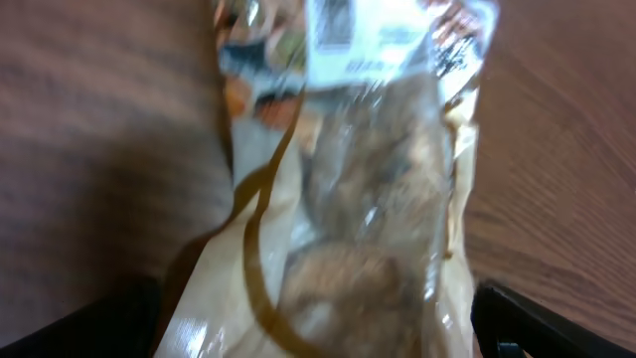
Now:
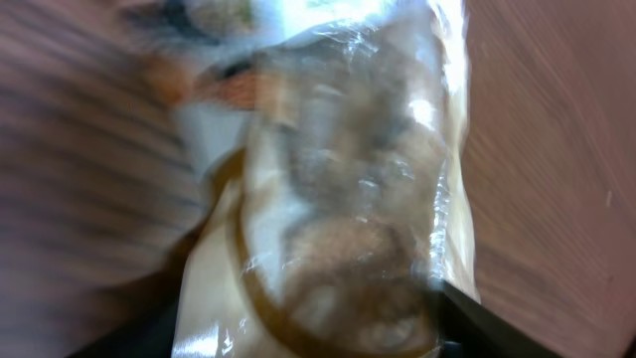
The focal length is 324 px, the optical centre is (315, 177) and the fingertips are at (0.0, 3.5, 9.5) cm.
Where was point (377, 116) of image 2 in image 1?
[387, 154]
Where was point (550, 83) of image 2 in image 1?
[556, 98]
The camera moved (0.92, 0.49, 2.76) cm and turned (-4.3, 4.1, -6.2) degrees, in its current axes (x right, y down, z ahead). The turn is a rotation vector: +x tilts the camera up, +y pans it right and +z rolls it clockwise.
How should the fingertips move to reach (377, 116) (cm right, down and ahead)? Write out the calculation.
Same point in image 1: (387, 154)
Lens distortion: small
With the camera's turn undone = (387, 154) rotated by (4.3, -4.1, 6.2) degrees = (367, 137)
Shift in y = 137 - 116 = 21 px
Pixels from centre = 137 - 177 = -40 px
Depth = (focal length × move down - pixels from centre × move ahead) / shift = (324 × 0.49 - (-40) × 2.76) / 21 = (158.76 - (-110.4)) / 21 = 269.16 / 21 = 12.8 cm
Right of the camera = (x - centre x) × depth / focal length = (377 - 315) × 12.8 / 324 = 2.4 cm
Down from the camera = (y - centre y) × depth / focal length = (116 - 177) × 12.8 / 324 = -2.4 cm
From the fingertips = (right, down, depth) - fingertips = (2.4, -2.4, 12.8) - (0.0, 3.5, 9.5) = (2.4, -5.9, 3.3) cm
Would the fingertips close on that exact spot? no
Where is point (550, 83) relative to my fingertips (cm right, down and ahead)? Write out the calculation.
Same point in image 1: (556, 98)
Lens distortion: small
With the camera's turn undone = (556, 98) rotated by (4.3, -4.1, 6.2) degrees = (534, 101)
Shift in y = 101 - 83 = 18 px
Pixels from centre = 101 - 177 = -76 px
Depth = (focal length × move down - pixels from centre × move ahead) / shift = (324 × 0.49 - (-76) × 2.76) / 18 = (158.76 - (-209.76)) / 18 = 368.52 / 18 = 20.5 cm
Right of the camera ≈ 15.1 cm
Down from the camera ≈ -6.1 cm
From the fingertips = (right, down, depth) - fingertips = (15.1, -6.1, 20.5) - (0.0, 3.5, 9.5) = (15.1, -9.6, 11.0) cm
Would the fingertips close on that exact spot? no
